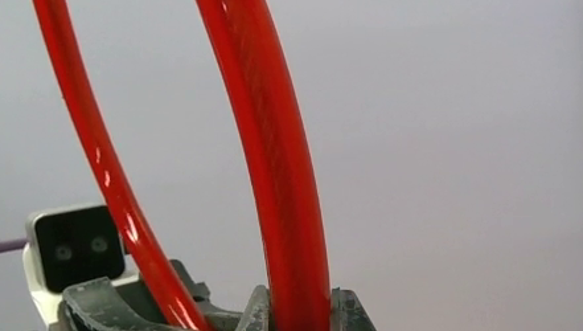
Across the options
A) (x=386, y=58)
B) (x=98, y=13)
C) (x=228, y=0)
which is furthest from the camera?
(x=386, y=58)

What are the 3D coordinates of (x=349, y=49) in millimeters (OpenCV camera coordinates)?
(74, -141, 720)

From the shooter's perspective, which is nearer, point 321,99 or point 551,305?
point 321,99

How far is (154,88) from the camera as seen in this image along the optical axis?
69.6 cm

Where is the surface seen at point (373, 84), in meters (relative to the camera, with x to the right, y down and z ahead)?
(0.105, -0.101, 0.728)

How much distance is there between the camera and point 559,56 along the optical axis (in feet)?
2.491

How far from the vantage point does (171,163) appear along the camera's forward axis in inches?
27.74

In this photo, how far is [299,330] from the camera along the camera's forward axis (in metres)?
0.108

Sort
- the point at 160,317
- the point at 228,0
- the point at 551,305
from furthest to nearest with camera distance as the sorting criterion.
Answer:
the point at 551,305
the point at 160,317
the point at 228,0

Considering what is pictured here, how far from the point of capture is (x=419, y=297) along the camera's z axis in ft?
2.515

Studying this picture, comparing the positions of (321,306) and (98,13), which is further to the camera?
(98,13)

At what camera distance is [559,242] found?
2.586 feet

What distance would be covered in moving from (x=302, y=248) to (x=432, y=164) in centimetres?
66.0

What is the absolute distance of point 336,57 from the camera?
0.719m

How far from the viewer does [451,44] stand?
737 mm

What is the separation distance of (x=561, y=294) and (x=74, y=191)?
0.678m

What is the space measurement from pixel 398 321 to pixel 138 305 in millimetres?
562

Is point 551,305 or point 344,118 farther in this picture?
point 551,305

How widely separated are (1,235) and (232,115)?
305 millimetres

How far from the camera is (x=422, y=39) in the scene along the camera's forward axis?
2.399 feet

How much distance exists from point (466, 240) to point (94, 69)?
0.517m

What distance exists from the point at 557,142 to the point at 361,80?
292mm

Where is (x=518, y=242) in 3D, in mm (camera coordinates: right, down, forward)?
(322, 109, 779)
